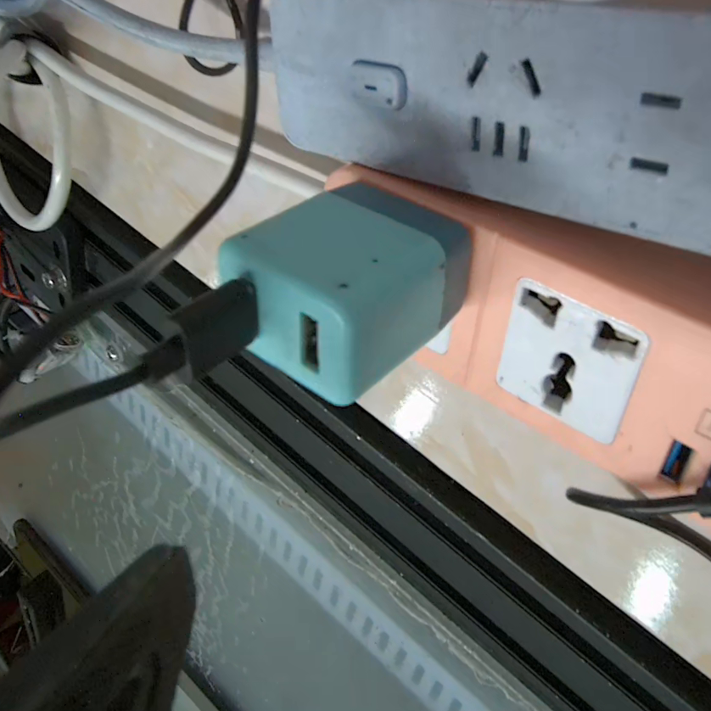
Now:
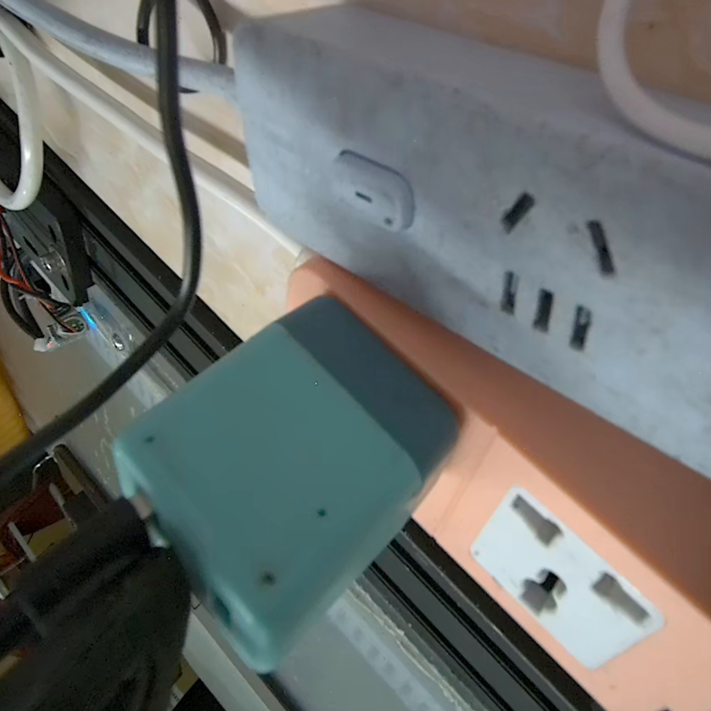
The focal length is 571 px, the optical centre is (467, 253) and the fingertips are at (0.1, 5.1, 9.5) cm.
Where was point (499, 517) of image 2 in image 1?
[513, 323]
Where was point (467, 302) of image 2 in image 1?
[448, 152]
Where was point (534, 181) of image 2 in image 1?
[486, 42]
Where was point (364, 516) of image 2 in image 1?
[408, 273]
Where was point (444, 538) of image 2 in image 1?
[470, 388]
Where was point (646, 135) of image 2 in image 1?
out of view
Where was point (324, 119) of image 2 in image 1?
[340, 41]
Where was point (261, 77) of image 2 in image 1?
[293, 21]
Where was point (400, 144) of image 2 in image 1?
[396, 43]
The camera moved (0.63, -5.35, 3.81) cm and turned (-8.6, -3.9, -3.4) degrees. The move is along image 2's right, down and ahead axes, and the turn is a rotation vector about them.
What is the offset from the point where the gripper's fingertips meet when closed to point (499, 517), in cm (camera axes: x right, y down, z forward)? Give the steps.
Same point in image 1: (513, 323)
Lens distortion: small
With the camera's turn undone = (513, 323) rotated by (8.6, 3.9, 3.4) degrees = (550, 241)
Parallax in y = 241 - 517 = -276 px
Pixels from centre = 241 - 253 = -12 px
Depth = (focal length * move down - pixels from centre * move ahead) / parallax = (571 * (-5.35) - (-12) * 3.81) / (-276) = (-3054.85 - (-45.72)) / (-276) = -3009.13 / (-276) = 10.9 cm
Right of the camera ≈ 0.6 cm
Down from the camera ≈ 4.7 cm
From the fingertips = (right, down, depth) - fingertips = (0.6, 4.7, 10.9) - (0.1, 5.1, 9.5) = (0.5, -0.4, 1.4) cm
Between the fingers? maybe
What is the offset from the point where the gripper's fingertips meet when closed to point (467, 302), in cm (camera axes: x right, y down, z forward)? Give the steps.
Same point in image 1: (448, 152)
Lens distortion: small
With the camera's turn undone = (448, 152) rotated by (8.6, 3.9, 3.4) degrees = (496, 61)
Parallax in y = 61 - 302 = -241 px
Pixels from centre = 61 - 253 = -192 px
Depth = (focal length * move down - pixels from centre * move ahead) / parallax = (571 * (-5.35) - (-192) * 3.81) / (-241) = (-3054.85 - (-731.52)) / (-241) = -2323.33 / (-241) = 9.6 cm
Right of the camera = (x - centre x) * depth / focal length = (467 - 467) * 9.6 / 571 = 0.0 cm
Down from the camera = (y - centre y) * depth / focal length = (302 - 253) * 9.6 / 571 = 0.8 cm
From the fingertips = (right, down, depth) - fingertips = (0.0, 0.8, 9.6) - (0.1, 5.1, 9.5) = (-0.1, -4.3, 0.1) cm
Between the fingers? no
